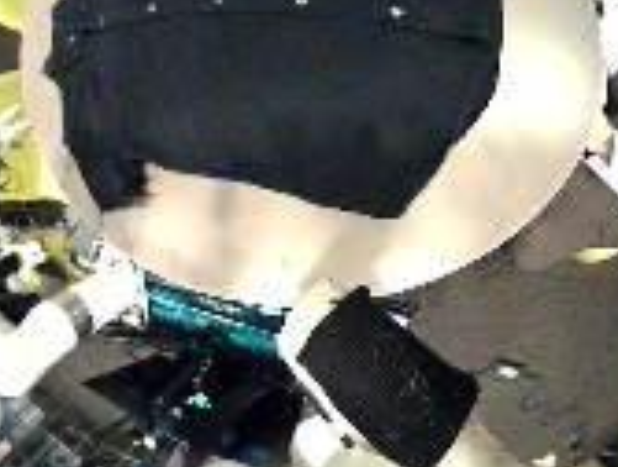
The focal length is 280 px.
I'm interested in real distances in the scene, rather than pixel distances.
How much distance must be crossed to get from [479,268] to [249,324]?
949 millimetres

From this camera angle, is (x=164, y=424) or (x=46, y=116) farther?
(x=46, y=116)

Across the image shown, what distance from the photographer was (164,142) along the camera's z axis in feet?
1.00

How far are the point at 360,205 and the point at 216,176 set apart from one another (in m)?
0.16

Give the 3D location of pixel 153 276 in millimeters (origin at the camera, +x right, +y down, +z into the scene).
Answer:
(-291, 77, 468)

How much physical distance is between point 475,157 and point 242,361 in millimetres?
474

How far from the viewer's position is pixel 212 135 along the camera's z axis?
0.969 ft

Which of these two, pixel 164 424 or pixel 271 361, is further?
pixel 271 361

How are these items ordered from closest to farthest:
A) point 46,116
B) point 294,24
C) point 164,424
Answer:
point 294,24 < point 164,424 < point 46,116

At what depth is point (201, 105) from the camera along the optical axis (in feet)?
0.94

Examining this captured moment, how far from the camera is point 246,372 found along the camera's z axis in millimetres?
468

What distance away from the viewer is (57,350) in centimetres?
28.6

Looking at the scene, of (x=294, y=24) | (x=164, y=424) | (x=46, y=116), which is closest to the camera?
(x=294, y=24)

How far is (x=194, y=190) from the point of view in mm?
335

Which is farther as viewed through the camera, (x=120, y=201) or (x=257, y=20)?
(x=120, y=201)

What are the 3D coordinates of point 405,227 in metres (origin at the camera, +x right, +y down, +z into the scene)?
(0.102, -0.007, 0.298)

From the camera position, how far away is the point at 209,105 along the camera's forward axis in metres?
0.29

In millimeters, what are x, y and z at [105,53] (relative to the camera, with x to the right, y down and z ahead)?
(-255, -258, 279)

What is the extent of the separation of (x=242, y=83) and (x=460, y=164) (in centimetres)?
23.5

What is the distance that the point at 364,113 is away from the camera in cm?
26.9

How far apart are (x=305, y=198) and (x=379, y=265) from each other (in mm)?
110

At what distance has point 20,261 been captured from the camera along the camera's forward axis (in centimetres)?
19.0

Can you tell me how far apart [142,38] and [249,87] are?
0.16 meters
